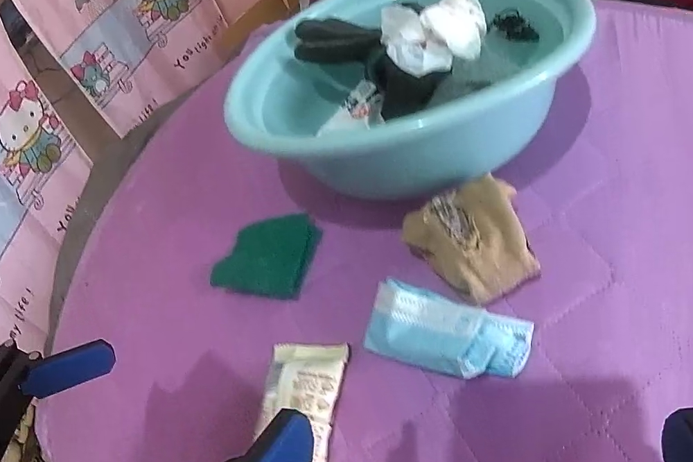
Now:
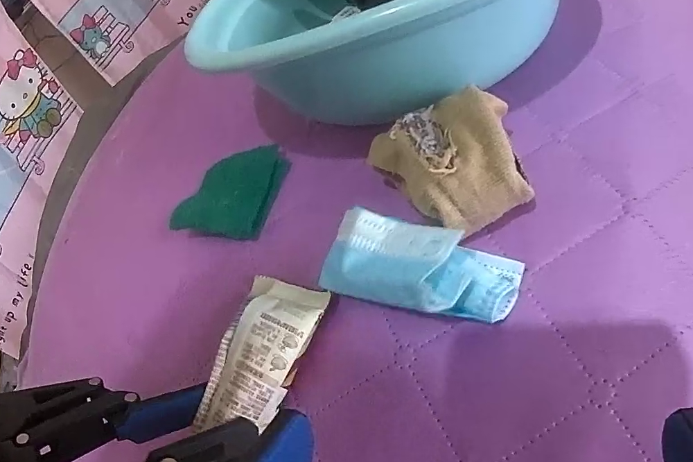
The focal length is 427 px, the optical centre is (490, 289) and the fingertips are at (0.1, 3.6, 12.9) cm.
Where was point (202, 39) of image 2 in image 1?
[241, 114]
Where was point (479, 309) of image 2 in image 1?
[502, 368]
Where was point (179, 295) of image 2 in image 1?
[220, 347]
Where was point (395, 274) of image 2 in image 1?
[434, 346]
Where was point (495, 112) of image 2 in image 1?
[509, 199]
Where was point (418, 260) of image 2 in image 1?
[453, 335]
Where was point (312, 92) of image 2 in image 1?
[341, 170]
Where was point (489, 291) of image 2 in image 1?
[509, 353]
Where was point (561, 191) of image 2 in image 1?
[561, 263]
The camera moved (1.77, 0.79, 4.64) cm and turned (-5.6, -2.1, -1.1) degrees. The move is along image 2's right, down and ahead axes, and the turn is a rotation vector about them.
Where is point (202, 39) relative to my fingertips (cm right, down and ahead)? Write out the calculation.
Match in image 1: (241, 114)
Lens distortion: too large to triangulate
Depth by eye ~ 18.0 cm
Right of the camera ~ -17.3 cm
Down from the camera ~ -15.0 cm
Offset = (right, down, depth) - fingertips = (-17.3, -15.0, 18.0) - (0.1, 3.6, 12.9) = (-17.4, -18.6, 5.1) cm
Between the fingers? no
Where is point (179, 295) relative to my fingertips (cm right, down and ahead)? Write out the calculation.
Match in image 1: (220, 347)
Lens distortion: too large to triangulate
Depth by eye ~ 21.9 cm
Right of the camera ~ -19.8 cm
Down from the camera ~ 0.4 cm
Offset = (right, down, depth) - fingertips = (-19.8, 0.4, 21.9) - (0.1, 3.6, 12.9) = (-19.9, -3.2, 9.0) cm
Between the fingers? no
